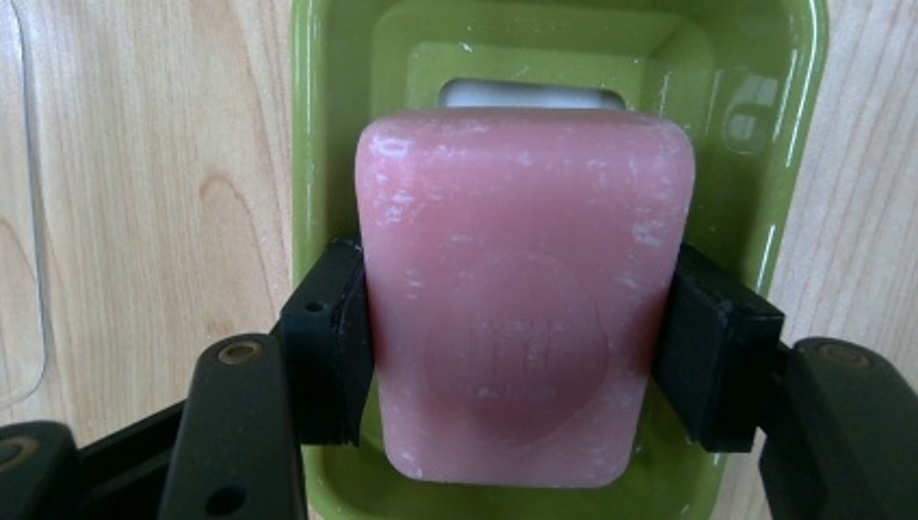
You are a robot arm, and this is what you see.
teleop here, will the pink soap bar at pixel (x=525, y=200) fit between the pads at 100 mm open? (Y/N)
Y
From the camera's point of view, which is nearer: the pink soap bar at pixel (x=525, y=200) or the green soap dish at pixel (x=709, y=61)?
pink soap bar
